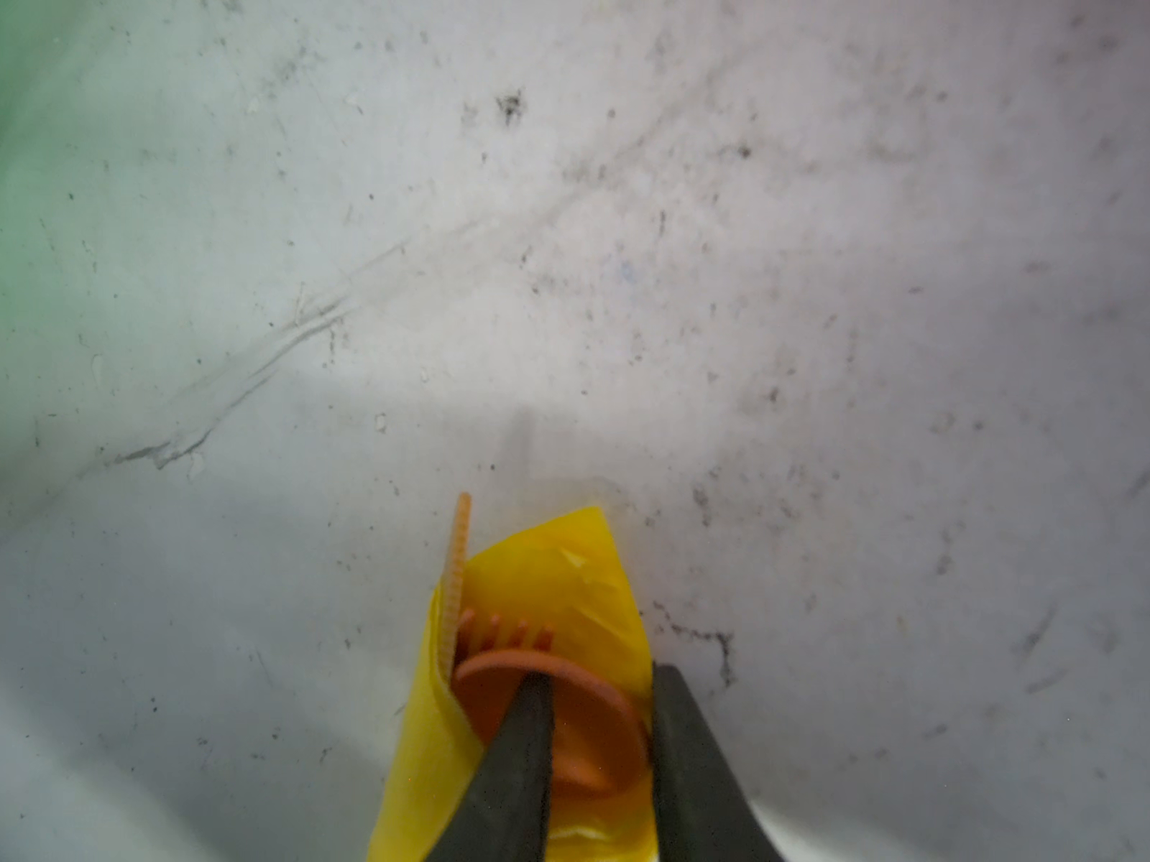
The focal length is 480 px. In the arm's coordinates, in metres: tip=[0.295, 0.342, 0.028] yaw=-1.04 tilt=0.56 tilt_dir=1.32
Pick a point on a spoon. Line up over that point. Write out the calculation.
Spoon: pixel (594, 738)
Going straight down, the gripper lands at: (589, 693)
Offset right in the image ≈ 0.004 m
Offset up in the image ≈ -0.003 m
Image right, in the arm's axes = (cos(yaw), sin(yaw)) = (cos(-1.04), sin(-1.04)) = (0.506, -0.862)
Image up, in the arm's axes = (-sin(yaw), cos(yaw)) = (0.862, 0.506)
Move = offset right × image right + offset up × image up = 0.004 × (0.506, -0.862) + (-0.003) × (0.862, 0.506) = (-0.001, -0.005) m
Target = tip + move = (0.295, 0.342) + (-0.001, -0.005) = (0.294, 0.337) m
Distance to move = √((-0.001)² + (-0.005)²) = 0.005 m
Lined up already (within 0.02 m)? 0.005 < 0.02, so yes
